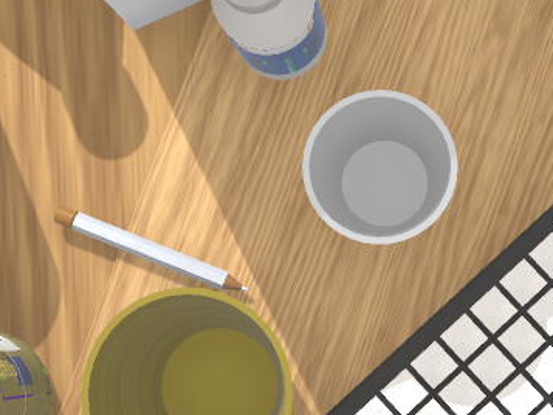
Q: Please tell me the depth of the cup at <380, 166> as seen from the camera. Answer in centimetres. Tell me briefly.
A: 74.4 centimetres, roughly.
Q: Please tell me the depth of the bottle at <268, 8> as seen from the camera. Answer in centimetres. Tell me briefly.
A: 63.6 centimetres, roughly.
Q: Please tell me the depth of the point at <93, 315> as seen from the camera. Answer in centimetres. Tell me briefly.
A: 75.9 centimetres, roughly.
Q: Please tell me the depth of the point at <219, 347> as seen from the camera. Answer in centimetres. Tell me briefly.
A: 74.5 centimetres, roughly.
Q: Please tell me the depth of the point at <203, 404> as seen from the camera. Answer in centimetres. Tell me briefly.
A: 74.3 centimetres, roughly.
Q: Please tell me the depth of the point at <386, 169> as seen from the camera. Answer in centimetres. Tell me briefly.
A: 74.4 centimetres, roughly.
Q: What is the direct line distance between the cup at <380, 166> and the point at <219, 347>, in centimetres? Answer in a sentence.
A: That's roughly 11.7 centimetres.
